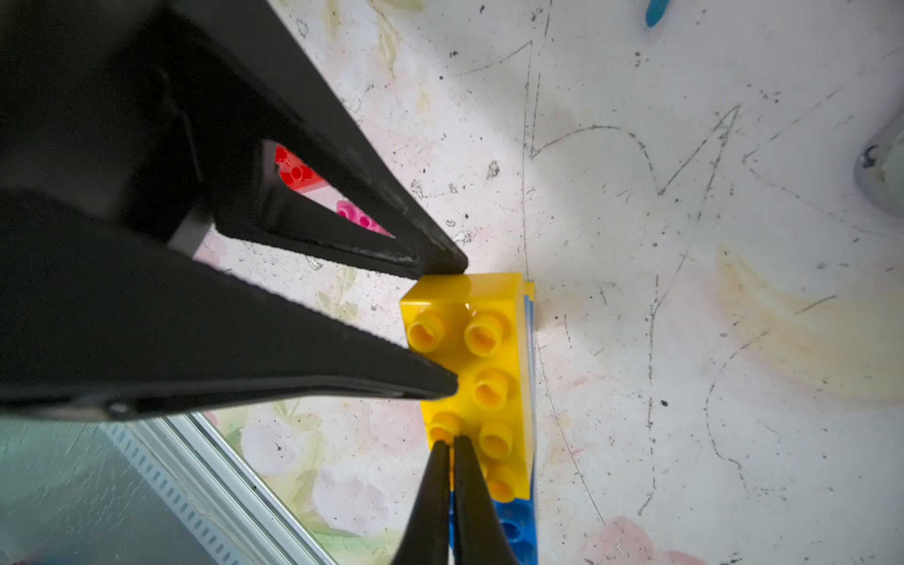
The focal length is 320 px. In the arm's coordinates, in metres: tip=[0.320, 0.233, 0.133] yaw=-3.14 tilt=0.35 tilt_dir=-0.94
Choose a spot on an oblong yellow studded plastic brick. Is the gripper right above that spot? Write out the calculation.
Oblong yellow studded plastic brick: pixel (491, 347)
Going straight down, the gripper lands at: (449, 456)
Offset right in the picture ≈ 0.011 m
Offset up in the picture ≈ 0.036 m
Picture right, in the arm's axes = (cos(yaw), sin(yaw)) = (cos(-3.14), sin(-3.14)) = (-1.000, -0.002)
Picture up, in the arm's axes = (-sin(yaw), cos(yaw)) = (0.002, -1.000)
Move = offset right × picture right + offset up × picture up = 0.011 × (-1.000, -0.002) + 0.036 × (0.002, -1.000) = (-0.011, -0.036) m
Target = tip + move = (0.320, 0.233) + (-0.011, -0.036) = (0.309, 0.197) m
Distance to move = √((-0.011)² + (-0.036)²) = 0.038 m
Lined up (within 0.02 m)? 0.038 ≥ 0.02, so no
